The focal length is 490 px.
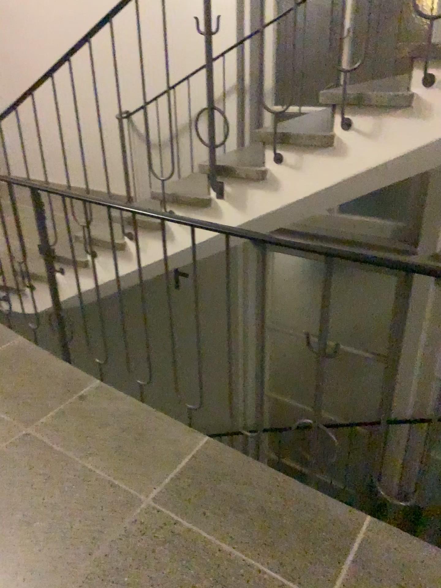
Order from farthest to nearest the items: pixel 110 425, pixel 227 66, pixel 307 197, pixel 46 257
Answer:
pixel 227 66
pixel 46 257
pixel 307 197
pixel 110 425

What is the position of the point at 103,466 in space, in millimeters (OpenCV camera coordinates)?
(-443, 681, 1870)

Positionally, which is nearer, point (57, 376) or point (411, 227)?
point (57, 376)

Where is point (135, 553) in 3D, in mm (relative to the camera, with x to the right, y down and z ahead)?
(-264, 836, 1543)

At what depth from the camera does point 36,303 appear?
9.39ft

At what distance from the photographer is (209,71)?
282cm

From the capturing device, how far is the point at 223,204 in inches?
93.6

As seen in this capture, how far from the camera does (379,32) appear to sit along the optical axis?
3.26 m

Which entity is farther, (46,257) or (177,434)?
(46,257)

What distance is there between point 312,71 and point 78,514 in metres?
3.25

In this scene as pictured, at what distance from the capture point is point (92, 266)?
7.79 feet

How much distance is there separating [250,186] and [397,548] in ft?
5.10

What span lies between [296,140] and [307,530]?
4.92 ft

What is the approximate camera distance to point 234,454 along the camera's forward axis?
1912 millimetres

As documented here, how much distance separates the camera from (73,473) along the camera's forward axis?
1840 mm

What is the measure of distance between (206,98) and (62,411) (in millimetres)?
1611

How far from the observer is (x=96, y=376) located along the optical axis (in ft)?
7.82

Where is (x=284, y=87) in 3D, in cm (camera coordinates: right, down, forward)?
(48, -147, 360)

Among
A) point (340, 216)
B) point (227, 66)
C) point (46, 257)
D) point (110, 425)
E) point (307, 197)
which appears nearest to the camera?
point (110, 425)

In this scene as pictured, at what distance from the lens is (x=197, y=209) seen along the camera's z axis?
2.47 metres

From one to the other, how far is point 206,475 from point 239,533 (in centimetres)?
27

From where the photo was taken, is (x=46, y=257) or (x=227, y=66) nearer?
(x=46, y=257)

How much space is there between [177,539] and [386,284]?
10.6 feet
